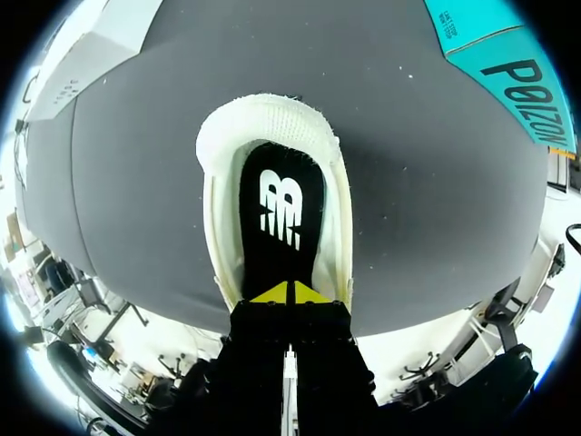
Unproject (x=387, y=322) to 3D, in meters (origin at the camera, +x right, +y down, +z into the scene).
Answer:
(0.143, 0.164, 0.230)

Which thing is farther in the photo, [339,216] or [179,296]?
[179,296]

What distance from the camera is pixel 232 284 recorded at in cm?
11.5

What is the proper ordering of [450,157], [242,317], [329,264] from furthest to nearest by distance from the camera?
[450,157] > [329,264] > [242,317]

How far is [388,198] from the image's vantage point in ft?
0.57

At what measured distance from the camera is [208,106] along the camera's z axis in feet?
0.49

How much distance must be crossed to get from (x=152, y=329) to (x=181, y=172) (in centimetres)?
222.3

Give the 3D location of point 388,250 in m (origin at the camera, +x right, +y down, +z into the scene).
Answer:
(0.107, 0.040, 0.191)

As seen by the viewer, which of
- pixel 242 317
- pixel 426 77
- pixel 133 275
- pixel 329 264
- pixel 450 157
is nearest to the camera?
pixel 242 317

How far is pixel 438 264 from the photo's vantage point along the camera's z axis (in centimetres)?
20.0

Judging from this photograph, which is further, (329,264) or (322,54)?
(322,54)

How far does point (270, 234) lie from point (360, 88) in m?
0.15

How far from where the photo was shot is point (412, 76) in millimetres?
133

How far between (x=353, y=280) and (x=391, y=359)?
229.7 cm

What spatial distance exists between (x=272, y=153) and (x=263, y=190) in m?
0.02

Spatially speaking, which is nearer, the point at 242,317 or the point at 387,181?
the point at 242,317

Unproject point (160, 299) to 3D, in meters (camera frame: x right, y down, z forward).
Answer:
(-0.202, 0.131, 0.223)

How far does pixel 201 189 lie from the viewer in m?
0.17

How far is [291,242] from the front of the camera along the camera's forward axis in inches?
5.22

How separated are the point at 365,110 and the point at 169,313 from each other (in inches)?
14.85

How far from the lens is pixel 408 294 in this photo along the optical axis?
21.3cm

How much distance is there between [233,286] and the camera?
0.12 metres
